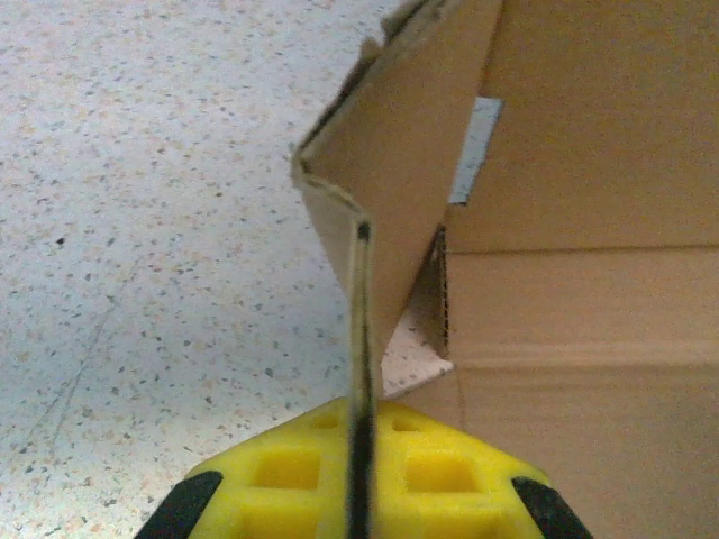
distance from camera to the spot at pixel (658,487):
0.175 m.
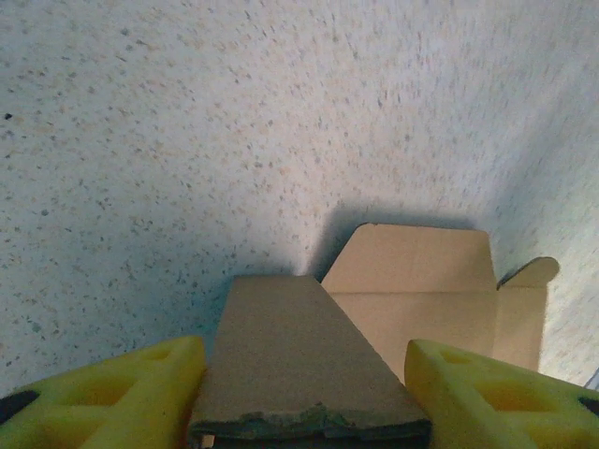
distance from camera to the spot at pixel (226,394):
0.081 m.
